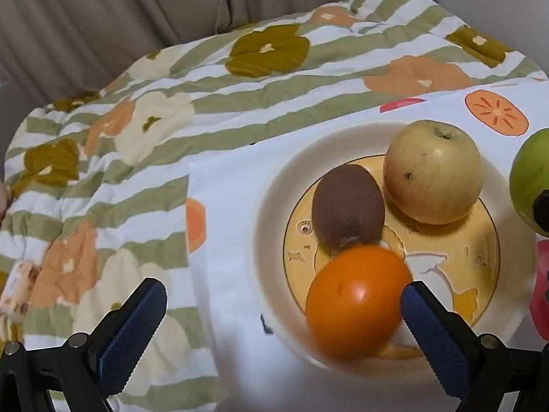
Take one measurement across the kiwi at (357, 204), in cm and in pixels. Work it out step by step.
Physical size ~ 4.8 cm
Edges: (311, 217), (383, 197)
Size in pixels = sqrt((383 - 311)**2 + (217 - 197)**2) = 75 px
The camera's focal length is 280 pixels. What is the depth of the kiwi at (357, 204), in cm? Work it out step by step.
Distance = focal length * physical size / size in pixels = 280 * 4.8 / 75 = 17.9 cm
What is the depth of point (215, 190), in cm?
25.4
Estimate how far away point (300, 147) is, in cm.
21.3
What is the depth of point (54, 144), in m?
0.687
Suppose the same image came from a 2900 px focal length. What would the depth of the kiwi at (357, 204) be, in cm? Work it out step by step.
Distance = focal length * physical size / size in pixels = 2900 * 4.8 / 75 = 185.6 cm
